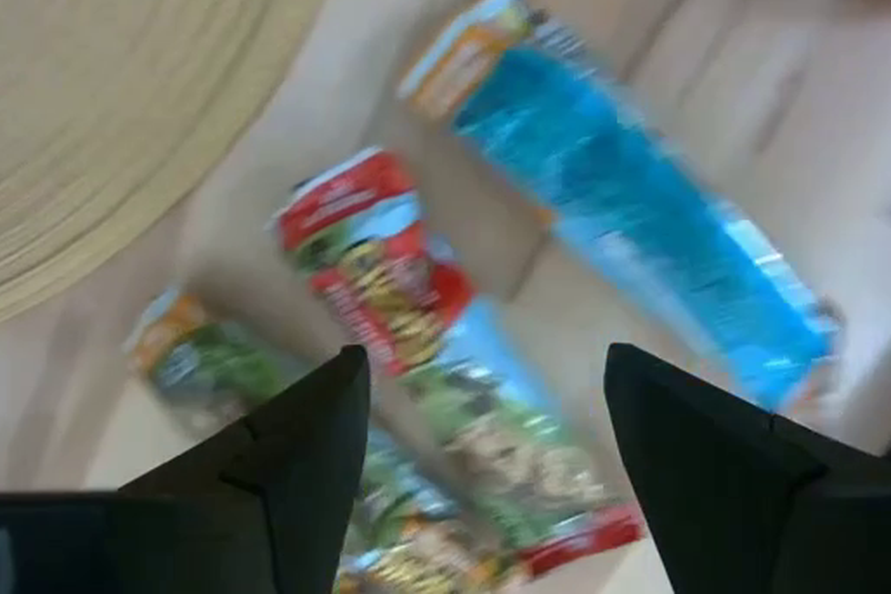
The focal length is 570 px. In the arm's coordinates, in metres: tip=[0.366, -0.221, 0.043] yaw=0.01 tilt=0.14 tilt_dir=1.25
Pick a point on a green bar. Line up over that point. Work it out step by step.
Green bar: pixel (217, 369)
Spot straight below the gripper: (483, 325)
Gap right in the image ≈ -0.064 m
Gap up in the image ≈ -0.009 m
Image right, in the arm's axes = (cos(yaw), sin(yaw)) = (cos(0.01), sin(0.01)) = (1.000, 0.010)
Image up, in the arm's axes = (-sin(yaw), cos(yaw)) = (-0.010, 1.000)
Move = gap right × image right + gap up × image up = -0.064 × (1.000, 0.010) + (-0.009) × (-0.010, 1.000) = (-0.064, -0.010) m
New position = tip + move = (0.366, -0.221) + (-0.064, -0.010) = (0.302, -0.231) m
Distance to move = √((-0.064)² + (-0.010)²) = 0.065 m
Already lined up (within 0.02 m)? 0.065 ≥ 0.02, so no
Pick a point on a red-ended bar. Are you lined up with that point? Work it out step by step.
Red-ended bar: pixel (401, 319)
Spot straight below the gripper: (483, 325)
Gap right in the image ≈ -0.020 m
Gap up in the image ≈ 0.003 m
Image right, in the arm's axes = (cos(yaw), sin(yaw)) = (cos(0.01), sin(0.01)) = (1.000, 0.010)
Image up, in the arm's axes = (-sin(yaw), cos(yaw)) = (-0.010, 1.000)
Move = gap right × image right + gap up × image up = -0.020 × (1.000, 0.010) + 0.003 × (-0.010, 1.000) = (-0.020, 0.003) m
New position = tip + move = (0.366, -0.221) + (-0.020, 0.003) = (0.346, -0.218) m
Distance to move = √((-0.020)² + 0.003²) = 0.02022 m
Lined up (within 0.02 m)? 0.02022 ≥ 0.02, so no
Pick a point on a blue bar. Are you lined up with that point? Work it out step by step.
Blue bar: pixel (642, 257)
Spot straight below the gripper: (483, 325)
Gap right in the image ≈ 0.036 m
Gap up in the image ≈ 0.018 m
Image right, in the arm's axes = (cos(yaw), sin(yaw)) = (cos(0.01), sin(0.01)) = (1.000, 0.010)
Image up, in the arm's axes = (-sin(yaw), cos(yaw)) = (-0.010, 1.000)
Move = gap right × image right + gap up × image up = 0.036 × (1.000, 0.010) + 0.018 × (-0.010, 1.000) = (0.036, 0.018) m
New position = tip + move = (0.366, -0.221) + (0.036, 0.018) = (0.402, -0.203) m
Distance to move = √(0.036² + 0.018²) = 0.040 m
Lined up (within 0.02 m)? 0.040 ≥ 0.02, so no
